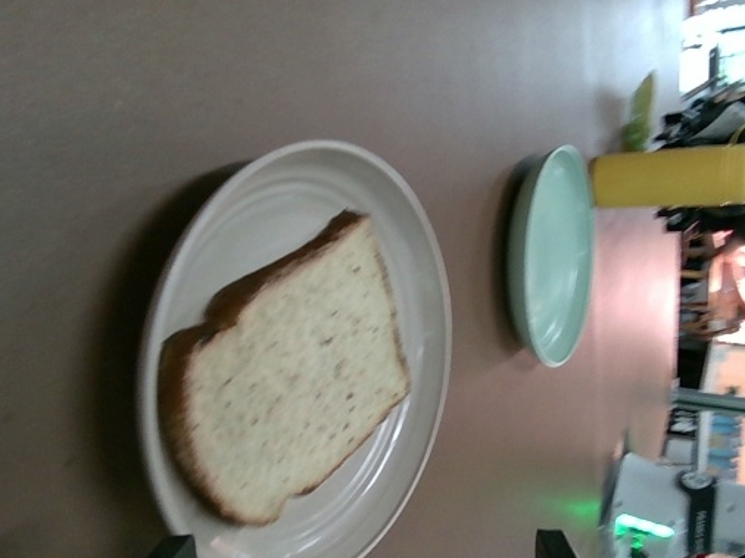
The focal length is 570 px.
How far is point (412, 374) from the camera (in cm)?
33.1
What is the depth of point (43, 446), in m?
0.176
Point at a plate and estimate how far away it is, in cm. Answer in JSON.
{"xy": [279, 200], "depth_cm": 23.5}
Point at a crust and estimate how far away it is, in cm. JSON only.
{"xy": [230, 301], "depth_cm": 21.8}
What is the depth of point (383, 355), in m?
0.298
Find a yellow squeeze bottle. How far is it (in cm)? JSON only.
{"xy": [704, 175], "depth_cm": 59.4}
